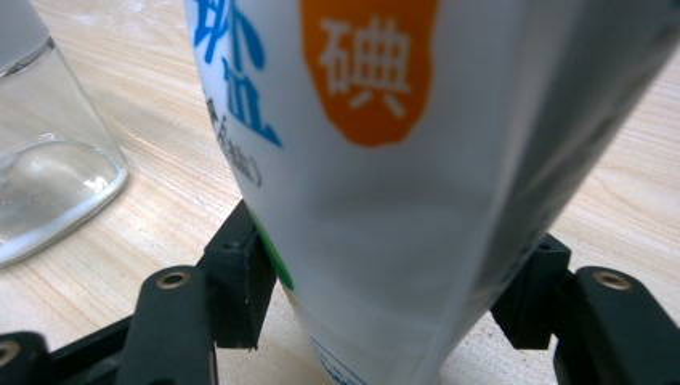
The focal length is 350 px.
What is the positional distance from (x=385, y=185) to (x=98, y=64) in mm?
277

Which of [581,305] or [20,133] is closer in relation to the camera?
[581,305]

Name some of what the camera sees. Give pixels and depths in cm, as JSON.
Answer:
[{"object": "jar", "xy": [40, 151], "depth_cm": 12.4}, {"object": "bag", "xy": [385, 161], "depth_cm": 4.1}]

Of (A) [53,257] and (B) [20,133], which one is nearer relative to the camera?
(B) [20,133]

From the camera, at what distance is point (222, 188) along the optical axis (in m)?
0.16

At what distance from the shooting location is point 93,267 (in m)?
0.14

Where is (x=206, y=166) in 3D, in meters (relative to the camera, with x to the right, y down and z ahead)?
(-0.067, -0.013, 0.174)

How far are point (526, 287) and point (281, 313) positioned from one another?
83mm

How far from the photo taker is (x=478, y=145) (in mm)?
38

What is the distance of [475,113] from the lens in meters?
0.04

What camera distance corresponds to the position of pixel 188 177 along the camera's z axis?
0.17 metres

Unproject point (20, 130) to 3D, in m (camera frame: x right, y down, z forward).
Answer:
(-0.107, -0.021, 0.117)

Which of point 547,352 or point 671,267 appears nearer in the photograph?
point 547,352

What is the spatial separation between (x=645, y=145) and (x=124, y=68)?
1.063 feet

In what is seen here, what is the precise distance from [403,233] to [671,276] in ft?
0.50

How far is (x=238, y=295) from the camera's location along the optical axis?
0.07 m

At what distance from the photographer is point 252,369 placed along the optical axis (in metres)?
0.11

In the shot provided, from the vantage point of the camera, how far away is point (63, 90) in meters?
0.13
